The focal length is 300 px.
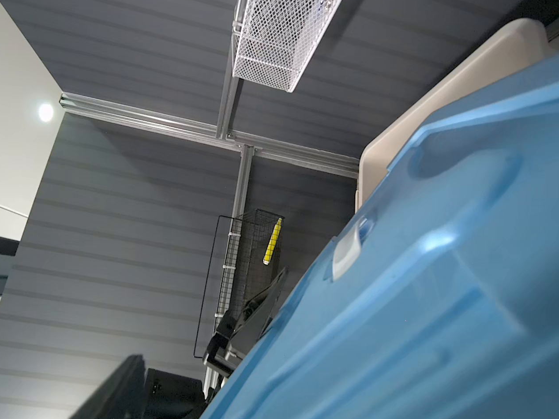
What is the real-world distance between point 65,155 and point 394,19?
0.861 meters

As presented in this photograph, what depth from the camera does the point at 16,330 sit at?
0.665 meters

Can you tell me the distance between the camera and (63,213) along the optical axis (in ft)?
2.463

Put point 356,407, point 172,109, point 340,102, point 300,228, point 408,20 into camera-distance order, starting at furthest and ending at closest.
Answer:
point 300,228, point 172,109, point 340,102, point 408,20, point 356,407

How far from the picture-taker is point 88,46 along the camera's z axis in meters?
0.611

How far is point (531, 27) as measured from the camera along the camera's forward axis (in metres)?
0.317

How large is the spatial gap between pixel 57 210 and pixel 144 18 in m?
0.535

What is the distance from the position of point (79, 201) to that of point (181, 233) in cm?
29.2

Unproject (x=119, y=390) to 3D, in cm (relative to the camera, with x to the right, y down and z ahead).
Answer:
(-4.1, 4.4, 7.3)

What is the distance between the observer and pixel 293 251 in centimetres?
91.6

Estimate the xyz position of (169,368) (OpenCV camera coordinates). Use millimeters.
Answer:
(-291, 387, 754)

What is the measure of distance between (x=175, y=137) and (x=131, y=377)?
0.894 meters

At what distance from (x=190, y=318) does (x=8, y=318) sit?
17.37 inches

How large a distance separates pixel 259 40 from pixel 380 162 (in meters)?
0.316

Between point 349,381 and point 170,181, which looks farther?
point 170,181

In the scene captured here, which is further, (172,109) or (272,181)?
(272,181)

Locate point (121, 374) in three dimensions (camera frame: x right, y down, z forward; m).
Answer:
(-0.044, 0.043, 0.078)

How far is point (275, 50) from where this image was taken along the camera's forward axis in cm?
46.0

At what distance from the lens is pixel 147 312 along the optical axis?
765mm

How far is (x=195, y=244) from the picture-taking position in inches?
32.94

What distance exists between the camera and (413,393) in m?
0.070

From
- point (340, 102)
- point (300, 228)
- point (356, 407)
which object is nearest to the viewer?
point (356, 407)

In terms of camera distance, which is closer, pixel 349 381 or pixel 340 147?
pixel 349 381
